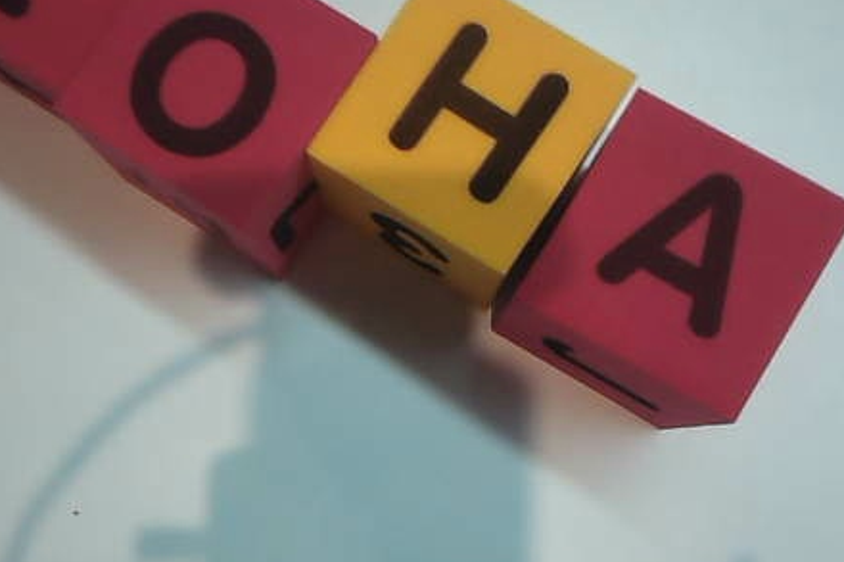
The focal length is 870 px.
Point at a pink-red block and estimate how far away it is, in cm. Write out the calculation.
Location: (219, 70)
Edges: (118, 19), (305, 143)
Size in pixels = sqrt((305 - 118)^2 + (143 - 19)^2) = 224 px
Actual size: about 4.9 cm
Distance from the camera = focal length * actual size / size in pixels = 870 * 4.9 / 224 = 19.0 cm
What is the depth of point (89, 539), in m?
0.226
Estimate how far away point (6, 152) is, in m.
0.238
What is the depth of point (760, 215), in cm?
17.7
